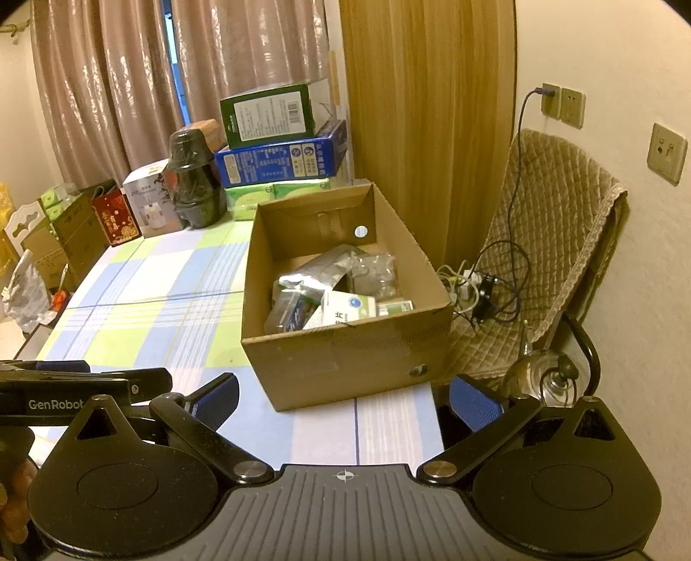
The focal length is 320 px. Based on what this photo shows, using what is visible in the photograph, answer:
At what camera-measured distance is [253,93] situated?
0.56 meters

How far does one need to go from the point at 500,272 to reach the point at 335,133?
0.60m

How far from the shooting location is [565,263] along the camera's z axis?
587 millimetres

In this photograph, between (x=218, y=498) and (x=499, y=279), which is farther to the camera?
(x=499, y=279)

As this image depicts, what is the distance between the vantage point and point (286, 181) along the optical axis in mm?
690

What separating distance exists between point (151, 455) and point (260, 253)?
0.46 meters

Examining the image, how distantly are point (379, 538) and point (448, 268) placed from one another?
1120 mm

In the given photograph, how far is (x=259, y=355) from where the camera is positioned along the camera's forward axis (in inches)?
12.02

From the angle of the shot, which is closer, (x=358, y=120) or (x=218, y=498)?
(x=218, y=498)

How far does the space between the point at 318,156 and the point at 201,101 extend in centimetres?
124.1

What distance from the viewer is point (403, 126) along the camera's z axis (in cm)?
79.4

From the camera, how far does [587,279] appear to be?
0.57 m

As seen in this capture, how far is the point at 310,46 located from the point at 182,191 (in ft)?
3.66

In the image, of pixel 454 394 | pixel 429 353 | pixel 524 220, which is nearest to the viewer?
pixel 454 394

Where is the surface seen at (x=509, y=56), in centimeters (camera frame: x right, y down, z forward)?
(47.4, -69.4, 63.9)

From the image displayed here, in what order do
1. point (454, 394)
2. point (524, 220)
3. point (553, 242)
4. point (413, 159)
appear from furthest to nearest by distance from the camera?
1. point (413, 159)
2. point (524, 220)
3. point (553, 242)
4. point (454, 394)

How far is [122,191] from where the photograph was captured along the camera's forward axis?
68.2 centimetres

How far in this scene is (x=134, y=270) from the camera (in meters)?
0.67

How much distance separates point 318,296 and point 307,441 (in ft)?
0.67

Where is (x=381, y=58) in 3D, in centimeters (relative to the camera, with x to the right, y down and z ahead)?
(9.7, -62.1, 66.4)

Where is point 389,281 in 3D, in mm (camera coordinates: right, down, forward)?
(70, -27, 493)

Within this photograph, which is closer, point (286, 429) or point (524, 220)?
point (286, 429)

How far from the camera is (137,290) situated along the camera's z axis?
60.9cm
